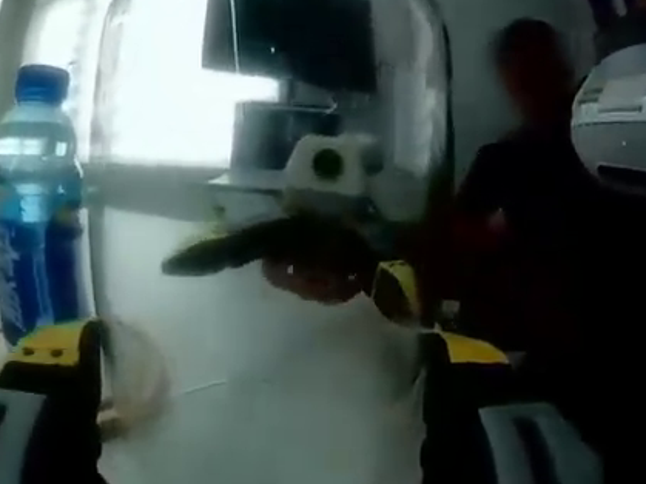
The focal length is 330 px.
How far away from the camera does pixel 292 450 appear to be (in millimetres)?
174

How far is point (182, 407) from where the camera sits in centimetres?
19.4

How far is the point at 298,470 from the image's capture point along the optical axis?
0.158 metres

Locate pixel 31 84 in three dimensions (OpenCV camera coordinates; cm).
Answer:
(-17.1, -8.9, 11.8)

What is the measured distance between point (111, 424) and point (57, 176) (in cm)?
16.0

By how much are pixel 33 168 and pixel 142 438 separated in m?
0.176

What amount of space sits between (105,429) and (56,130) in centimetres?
19.0

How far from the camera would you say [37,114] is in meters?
0.123

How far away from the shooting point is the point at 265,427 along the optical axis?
19.2 cm

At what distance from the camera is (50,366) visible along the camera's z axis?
0.065 m

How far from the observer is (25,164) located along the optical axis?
12.1 cm

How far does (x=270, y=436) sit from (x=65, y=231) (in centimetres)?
18.4

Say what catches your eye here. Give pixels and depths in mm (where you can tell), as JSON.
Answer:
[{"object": "Mizone bottle", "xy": [33, 210], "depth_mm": 130}, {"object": "clear glass dome cover", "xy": [272, 141]}]

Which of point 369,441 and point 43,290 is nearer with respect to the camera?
point 43,290

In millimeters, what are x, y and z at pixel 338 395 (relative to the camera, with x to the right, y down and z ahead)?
(16, 120, 237)

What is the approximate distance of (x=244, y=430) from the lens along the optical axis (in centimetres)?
18.5

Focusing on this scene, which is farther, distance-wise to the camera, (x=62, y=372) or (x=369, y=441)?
(x=369, y=441)

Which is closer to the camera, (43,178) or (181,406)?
(43,178)
